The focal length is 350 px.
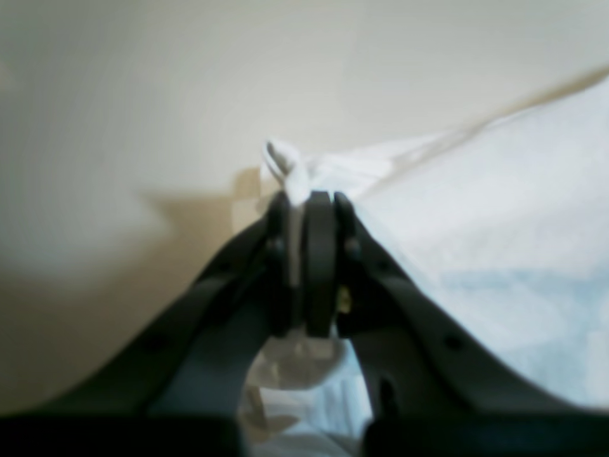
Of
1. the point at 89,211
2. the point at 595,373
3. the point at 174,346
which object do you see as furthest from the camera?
the point at 89,211

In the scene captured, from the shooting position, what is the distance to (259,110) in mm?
175

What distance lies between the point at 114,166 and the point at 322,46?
128 mm

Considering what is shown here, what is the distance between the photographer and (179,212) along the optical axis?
0.186 m

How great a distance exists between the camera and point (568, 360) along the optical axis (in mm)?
144

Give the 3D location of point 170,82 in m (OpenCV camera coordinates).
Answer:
(-0.071, -0.077, 0.183)

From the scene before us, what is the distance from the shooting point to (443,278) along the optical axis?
0.499 feet

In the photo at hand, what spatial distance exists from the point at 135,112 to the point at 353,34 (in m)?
0.121

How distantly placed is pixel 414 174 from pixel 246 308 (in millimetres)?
103

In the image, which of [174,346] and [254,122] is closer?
[174,346]

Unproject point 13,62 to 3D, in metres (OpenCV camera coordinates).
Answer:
(-0.172, -0.098, 0.203)

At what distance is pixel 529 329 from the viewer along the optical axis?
0.148 metres

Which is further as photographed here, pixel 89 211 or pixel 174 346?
pixel 89 211

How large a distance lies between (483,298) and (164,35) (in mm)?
206

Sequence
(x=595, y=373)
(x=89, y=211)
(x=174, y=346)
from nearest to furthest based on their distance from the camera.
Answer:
(x=174, y=346), (x=595, y=373), (x=89, y=211)

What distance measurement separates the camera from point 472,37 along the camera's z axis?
0.154 metres

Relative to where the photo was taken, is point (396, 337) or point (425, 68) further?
point (425, 68)

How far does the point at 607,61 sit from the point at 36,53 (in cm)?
28.9

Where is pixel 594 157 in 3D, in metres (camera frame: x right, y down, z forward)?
(0.119, -0.029, 0.139)

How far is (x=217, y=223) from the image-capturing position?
0.182 meters

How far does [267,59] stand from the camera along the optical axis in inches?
6.85

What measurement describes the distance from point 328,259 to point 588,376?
132 millimetres

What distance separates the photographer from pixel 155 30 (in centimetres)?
18.4
